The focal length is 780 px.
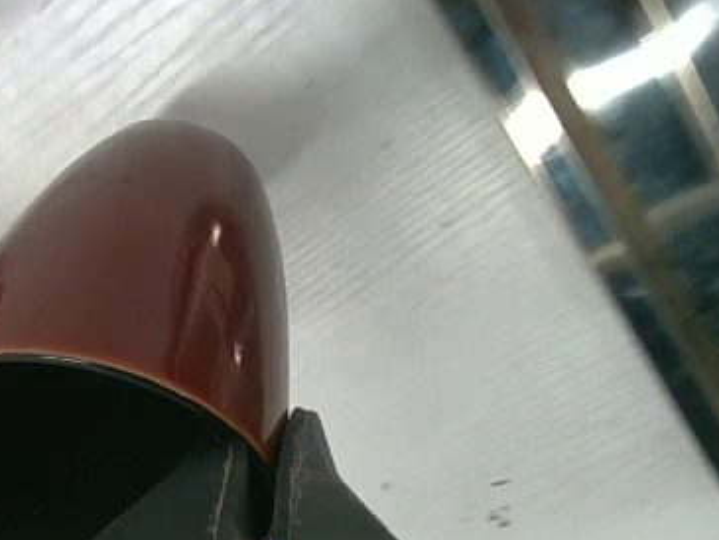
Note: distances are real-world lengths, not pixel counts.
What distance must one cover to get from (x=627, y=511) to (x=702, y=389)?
0.177 feet

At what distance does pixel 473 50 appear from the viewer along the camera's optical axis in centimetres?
20.1

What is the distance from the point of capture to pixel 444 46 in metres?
0.206

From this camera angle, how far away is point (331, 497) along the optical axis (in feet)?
0.310

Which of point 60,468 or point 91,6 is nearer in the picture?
point 60,468

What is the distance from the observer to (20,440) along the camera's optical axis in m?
0.148

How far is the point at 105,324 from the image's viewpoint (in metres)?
0.112

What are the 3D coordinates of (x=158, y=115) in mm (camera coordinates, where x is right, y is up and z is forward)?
(-55, 42, 212)

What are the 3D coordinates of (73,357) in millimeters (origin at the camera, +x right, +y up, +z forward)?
(-40, -12, 105)

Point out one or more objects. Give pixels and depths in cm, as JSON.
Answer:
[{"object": "dark red-brown mug", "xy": [134, 276], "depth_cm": 12.3}]

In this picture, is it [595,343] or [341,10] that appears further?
[595,343]

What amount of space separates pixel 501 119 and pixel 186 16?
3.39 inches

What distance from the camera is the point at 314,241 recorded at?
228 mm

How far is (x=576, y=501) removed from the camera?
267 millimetres

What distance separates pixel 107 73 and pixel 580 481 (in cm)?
19.7

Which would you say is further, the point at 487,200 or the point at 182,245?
the point at 487,200

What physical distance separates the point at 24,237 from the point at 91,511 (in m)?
0.056

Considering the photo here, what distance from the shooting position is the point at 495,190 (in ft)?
0.729
